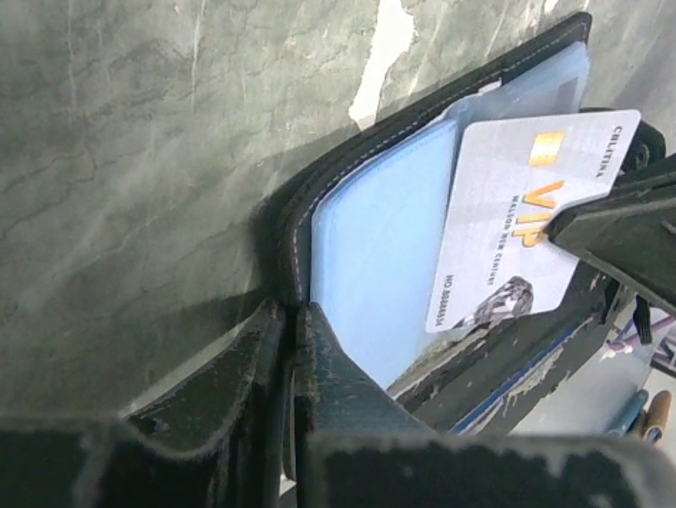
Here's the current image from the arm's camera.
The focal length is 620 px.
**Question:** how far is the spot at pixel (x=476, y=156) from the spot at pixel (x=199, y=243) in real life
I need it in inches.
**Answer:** around 3.4 inches

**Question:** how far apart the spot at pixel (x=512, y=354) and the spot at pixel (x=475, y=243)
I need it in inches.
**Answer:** around 5.7 inches

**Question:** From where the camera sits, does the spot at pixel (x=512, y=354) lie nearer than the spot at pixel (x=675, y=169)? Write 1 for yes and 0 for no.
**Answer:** 0

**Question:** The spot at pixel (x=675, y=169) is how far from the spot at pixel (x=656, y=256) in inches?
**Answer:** around 1.2 inches

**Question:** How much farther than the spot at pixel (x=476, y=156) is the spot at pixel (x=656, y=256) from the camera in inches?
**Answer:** around 1.4 inches

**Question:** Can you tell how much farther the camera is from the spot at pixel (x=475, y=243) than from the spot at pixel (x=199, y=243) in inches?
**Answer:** around 2.7 inches

